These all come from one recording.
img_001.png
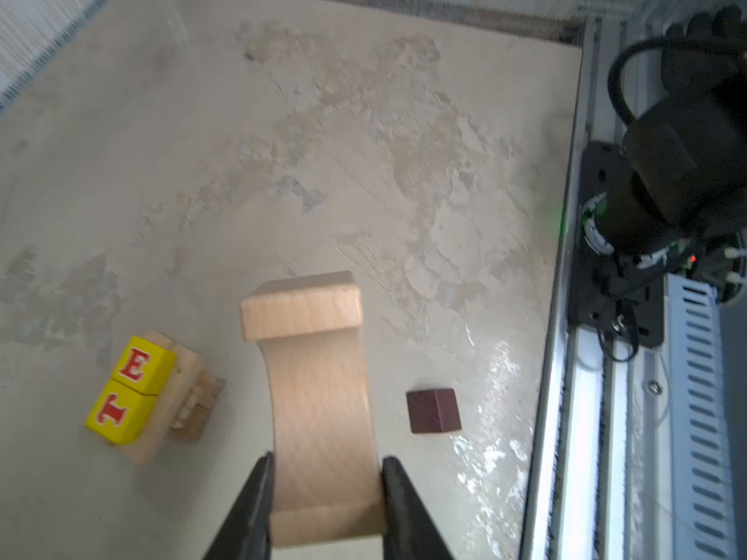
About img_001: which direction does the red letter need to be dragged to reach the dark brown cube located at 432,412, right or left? right
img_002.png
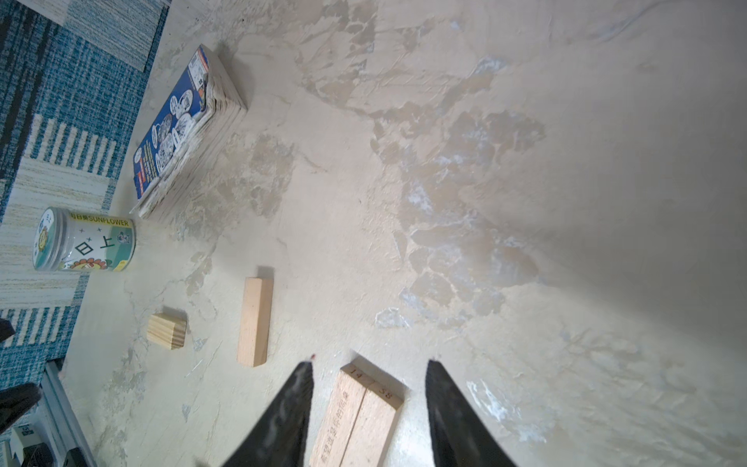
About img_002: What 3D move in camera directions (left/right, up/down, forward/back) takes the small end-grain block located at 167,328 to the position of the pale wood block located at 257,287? 13.6cm to the right, then 5.9cm up, then 6.4cm back
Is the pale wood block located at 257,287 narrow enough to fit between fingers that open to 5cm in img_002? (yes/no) yes
